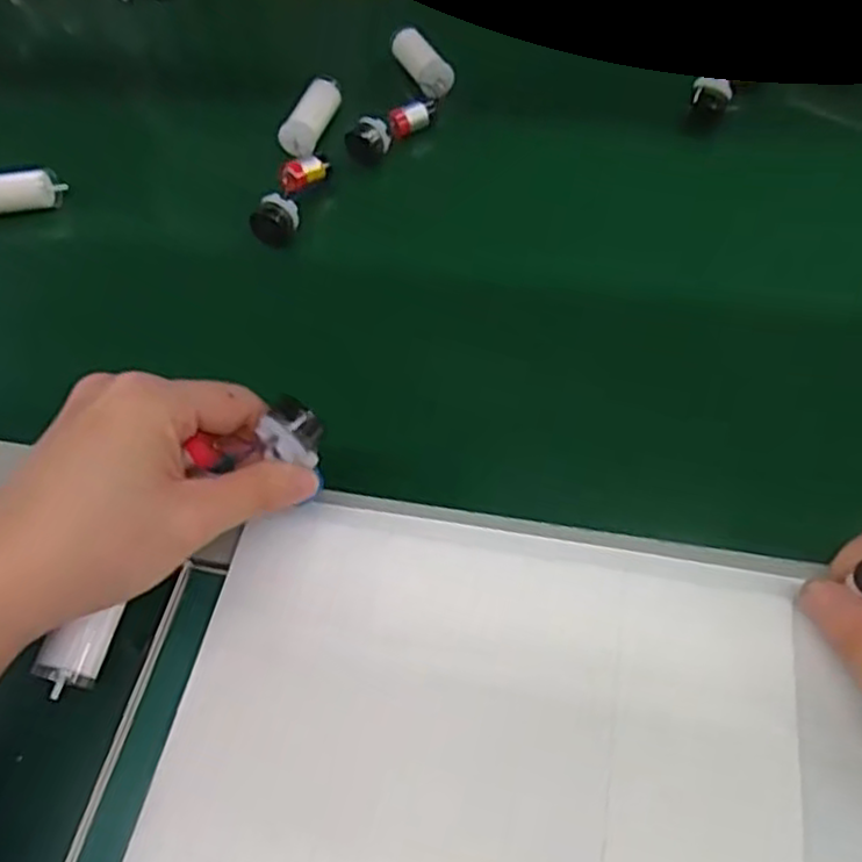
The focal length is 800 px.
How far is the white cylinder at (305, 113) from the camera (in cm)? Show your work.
Edges: (330, 79), (288, 155)
Real size ≈ 5.1 cm
Size in pixels = √((330 - 288)² + (155 - 79)²) = 87 px
Distance from the camera = focal length · real size / size in pixels = 800 · 5.1 / 87 = 46.9 cm
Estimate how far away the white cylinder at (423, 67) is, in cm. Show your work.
Edges: (395, 34), (449, 92)
Real size ≈ 4.9 cm
Size in pixels = √((449 - 395)² + (92 - 34)²) = 79 px
Distance from the camera = focal length · real size / size in pixels = 800 · 4.9 / 79 = 49.6 cm
